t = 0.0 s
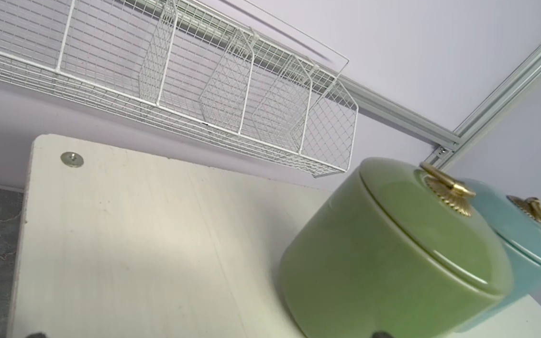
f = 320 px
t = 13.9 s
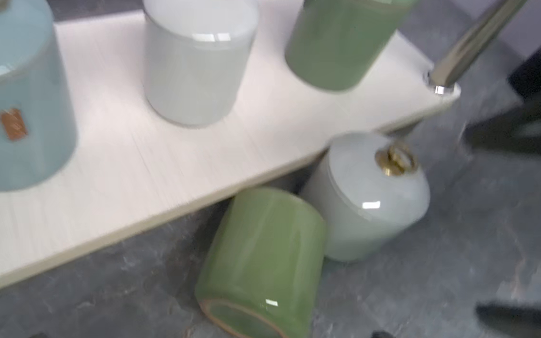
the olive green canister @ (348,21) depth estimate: 26 cm
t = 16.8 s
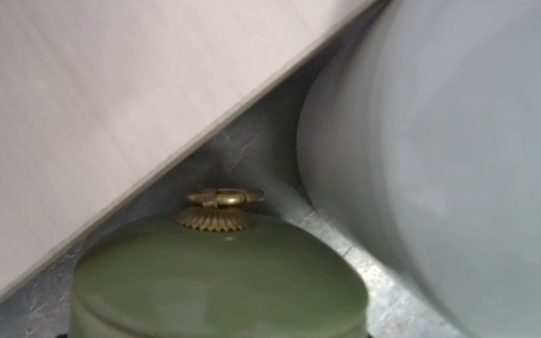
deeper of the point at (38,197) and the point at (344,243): the point at (344,243)
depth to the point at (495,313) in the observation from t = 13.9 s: 12 cm
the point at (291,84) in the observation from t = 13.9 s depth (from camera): 30 cm
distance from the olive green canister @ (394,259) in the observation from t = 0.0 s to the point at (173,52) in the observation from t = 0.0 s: 44 cm
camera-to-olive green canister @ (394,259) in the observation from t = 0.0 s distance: 15 cm
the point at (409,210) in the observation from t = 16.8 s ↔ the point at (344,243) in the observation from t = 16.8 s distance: 8 cm
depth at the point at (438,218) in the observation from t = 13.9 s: 36 cm
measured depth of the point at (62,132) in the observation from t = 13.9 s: 17 cm
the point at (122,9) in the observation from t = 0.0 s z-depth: 41 cm
